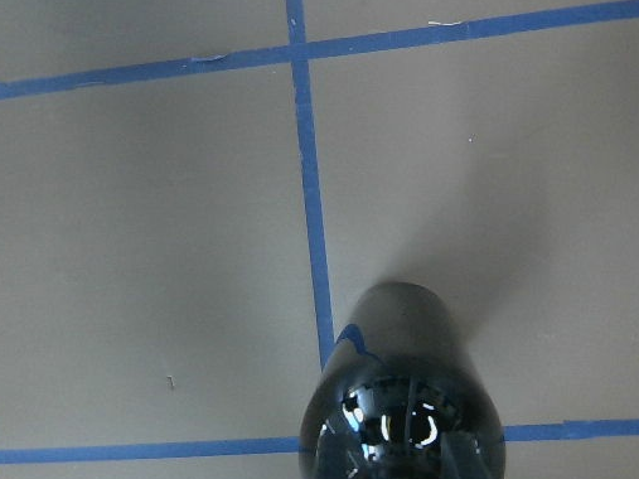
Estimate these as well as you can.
The spot at pixel <148, 369> is how far from the camera? No need to be exact. Spell it out.
Answer: thirty-eight centimetres
The spot at pixel <189, 282> is how far from the camera? No need to be exact. Spell it out.
Answer: thirty-seven centimetres
The spot at pixel <236, 376> is how far from the camera? No need to be exact. Spell it out.
Answer: thirty-seven centimetres
The spot at pixel <434, 0> is how far from the camera? No need to be exact. Spell it out.
Answer: thirty-three centimetres
The spot at pixel <315, 309> is how far from the camera? No need to be exact. Spell it out.
Answer: thirty-six centimetres
The spot at pixel <474, 62> is how far from the camera? No need to be exact. Spell it out.
Answer: thirty-three centimetres
Please determine how far apart the spot at pixel <236, 376> and the spot at pixel <189, 282> are. No need to be exact. Spell it out.
Answer: seven centimetres
need distance the spot at pixel <474, 62> to the spot at pixel <434, 0>
No need to be exact. Spell it out.
Answer: four centimetres
